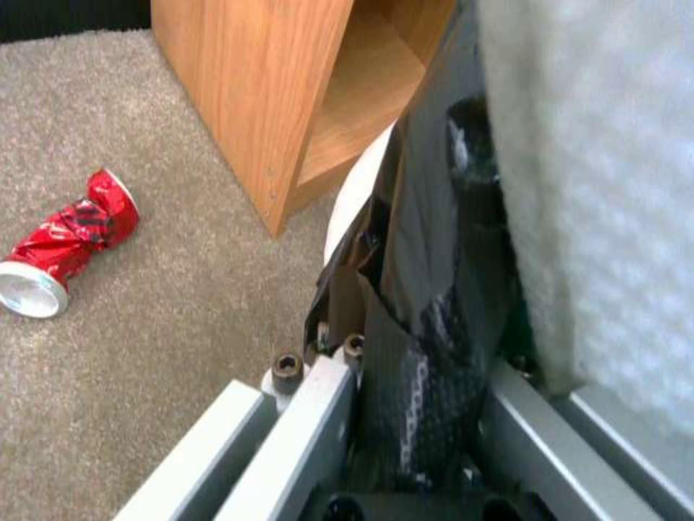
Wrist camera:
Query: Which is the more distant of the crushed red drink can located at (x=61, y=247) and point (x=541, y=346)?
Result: The crushed red drink can located at (x=61, y=247)
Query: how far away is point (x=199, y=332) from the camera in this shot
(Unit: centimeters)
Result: Around 36.9 centimeters
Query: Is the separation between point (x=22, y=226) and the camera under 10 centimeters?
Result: Nope
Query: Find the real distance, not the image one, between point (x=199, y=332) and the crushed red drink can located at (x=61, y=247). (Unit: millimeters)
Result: Around 133 millimeters
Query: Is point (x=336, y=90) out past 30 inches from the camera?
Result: Nope
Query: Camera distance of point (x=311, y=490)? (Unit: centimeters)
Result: Around 6.9 centimeters
